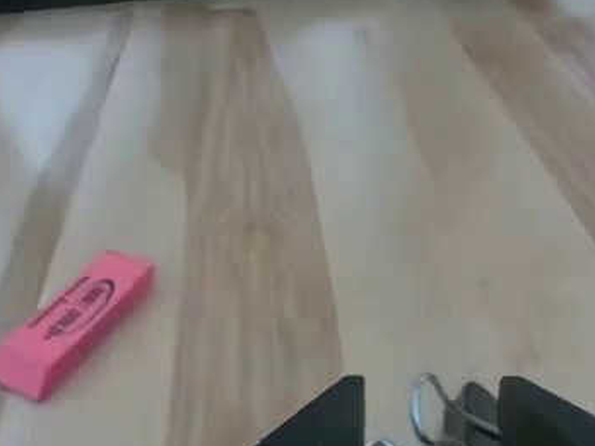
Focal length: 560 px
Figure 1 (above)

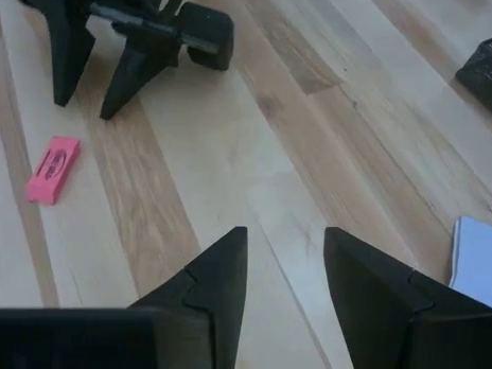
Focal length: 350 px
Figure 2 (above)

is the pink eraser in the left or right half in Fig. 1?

Left

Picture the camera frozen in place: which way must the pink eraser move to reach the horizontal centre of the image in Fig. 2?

Right

